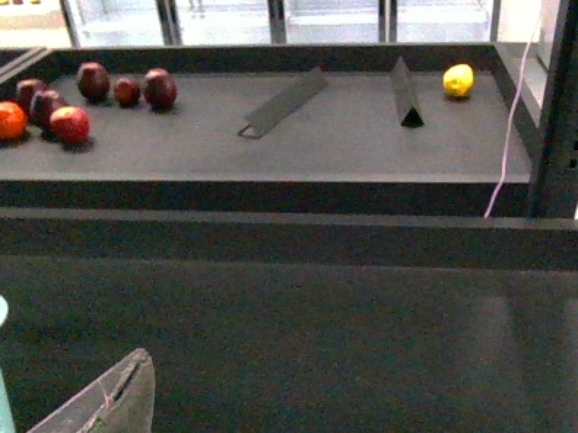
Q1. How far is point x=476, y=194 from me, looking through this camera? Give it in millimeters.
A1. 845 mm

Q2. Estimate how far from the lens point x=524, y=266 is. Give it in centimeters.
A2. 76.6 cm

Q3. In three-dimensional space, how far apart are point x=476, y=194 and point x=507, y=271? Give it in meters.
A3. 0.134 m

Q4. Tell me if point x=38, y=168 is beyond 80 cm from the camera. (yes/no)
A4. yes

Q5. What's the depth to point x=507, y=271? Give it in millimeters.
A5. 770 mm

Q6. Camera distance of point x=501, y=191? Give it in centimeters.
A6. 83.4 cm

